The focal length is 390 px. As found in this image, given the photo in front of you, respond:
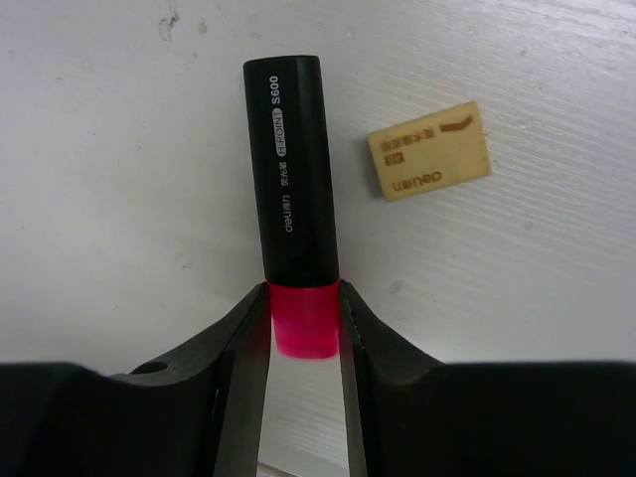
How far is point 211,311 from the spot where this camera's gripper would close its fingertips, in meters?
0.047

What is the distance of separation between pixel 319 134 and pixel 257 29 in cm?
4.0

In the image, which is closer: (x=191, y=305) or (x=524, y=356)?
(x=524, y=356)

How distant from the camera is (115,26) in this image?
0.134m

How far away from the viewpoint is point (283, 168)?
123 millimetres

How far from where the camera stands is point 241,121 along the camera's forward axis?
137mm

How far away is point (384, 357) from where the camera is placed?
0.079m

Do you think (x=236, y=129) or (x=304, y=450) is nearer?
(x=236, y=129)

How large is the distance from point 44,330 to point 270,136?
16.3 cm

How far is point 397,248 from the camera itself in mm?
141

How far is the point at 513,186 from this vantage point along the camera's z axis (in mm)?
125

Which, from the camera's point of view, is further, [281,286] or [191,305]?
[191,305]

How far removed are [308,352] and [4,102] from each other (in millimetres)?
154

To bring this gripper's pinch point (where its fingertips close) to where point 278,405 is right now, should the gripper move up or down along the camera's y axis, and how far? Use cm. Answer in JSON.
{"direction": "down", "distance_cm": 5.6}

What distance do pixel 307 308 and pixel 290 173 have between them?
4.7 centimetres

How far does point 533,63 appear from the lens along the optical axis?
0.369 feet

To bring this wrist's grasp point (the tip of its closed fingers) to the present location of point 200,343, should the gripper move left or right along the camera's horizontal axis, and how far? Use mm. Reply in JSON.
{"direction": "left", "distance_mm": 22}

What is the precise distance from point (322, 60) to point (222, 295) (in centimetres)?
9.9

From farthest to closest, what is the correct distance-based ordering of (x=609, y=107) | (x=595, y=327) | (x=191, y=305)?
(x=191, y=305) > (x=595, y=327) > (x=609, y=107)

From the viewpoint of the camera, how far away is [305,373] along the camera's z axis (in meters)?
0.169

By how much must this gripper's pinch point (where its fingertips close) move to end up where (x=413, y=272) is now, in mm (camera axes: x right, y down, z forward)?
(39, -8, -6)

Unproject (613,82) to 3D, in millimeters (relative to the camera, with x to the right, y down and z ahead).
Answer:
(83, -45, 110)

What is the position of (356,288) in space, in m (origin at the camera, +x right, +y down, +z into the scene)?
(0.014, 0.018, 0.150)

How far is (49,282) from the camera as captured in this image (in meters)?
0.183

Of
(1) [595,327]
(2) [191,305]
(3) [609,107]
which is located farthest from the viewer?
(2) [191,305]

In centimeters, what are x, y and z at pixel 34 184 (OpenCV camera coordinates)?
(-12.1, -2.4, 16.5)

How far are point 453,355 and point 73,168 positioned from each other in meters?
0.169
